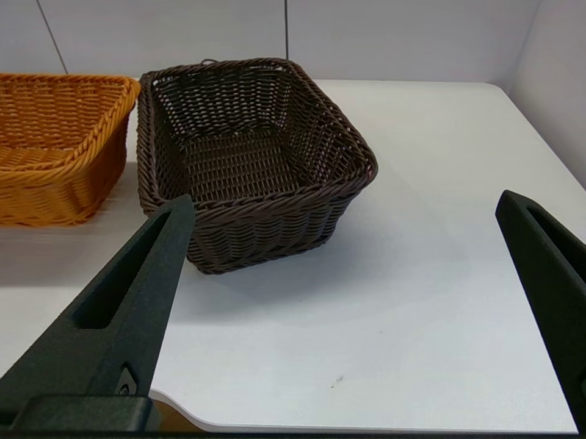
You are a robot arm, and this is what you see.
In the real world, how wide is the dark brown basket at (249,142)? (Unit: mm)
It measures about 205 millimeters.
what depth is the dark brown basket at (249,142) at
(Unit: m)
Around 0.539 meters.
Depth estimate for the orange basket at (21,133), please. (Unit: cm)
I'd estimate 50.7 centimeters.
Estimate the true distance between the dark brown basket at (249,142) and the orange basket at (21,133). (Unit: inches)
About 11.5 inches, straight-line.
